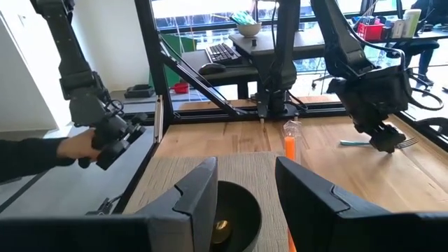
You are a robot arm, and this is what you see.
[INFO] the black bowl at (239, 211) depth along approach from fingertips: 0.212 m
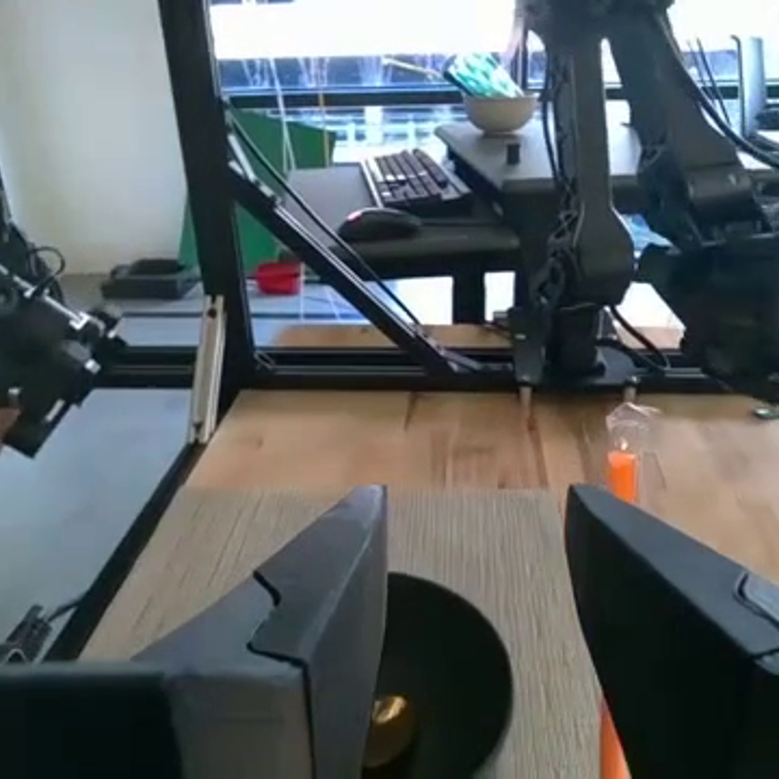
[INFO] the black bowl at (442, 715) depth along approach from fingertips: 0.193 m
